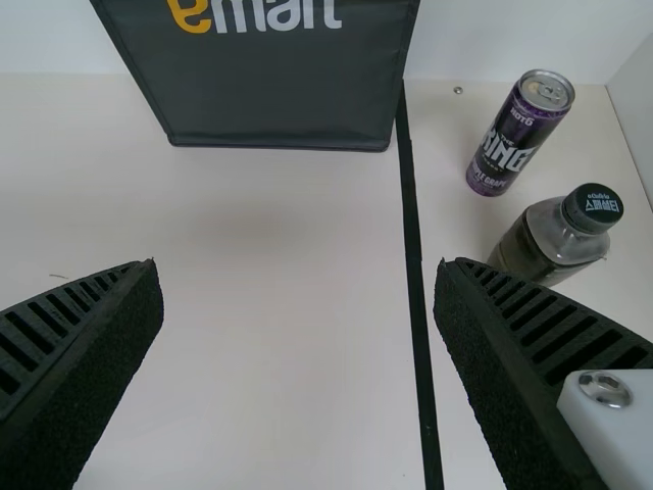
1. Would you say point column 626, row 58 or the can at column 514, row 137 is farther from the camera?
point column 626, row 58
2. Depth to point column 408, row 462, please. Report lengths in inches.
about 15.0 inches
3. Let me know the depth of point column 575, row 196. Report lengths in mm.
about 320 millimeters
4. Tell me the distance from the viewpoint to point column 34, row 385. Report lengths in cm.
about 6.7 centimeters
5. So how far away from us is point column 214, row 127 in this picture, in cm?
about 49.8 centimeters
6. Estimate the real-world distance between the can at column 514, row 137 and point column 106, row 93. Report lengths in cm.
about 54.6 centimeters
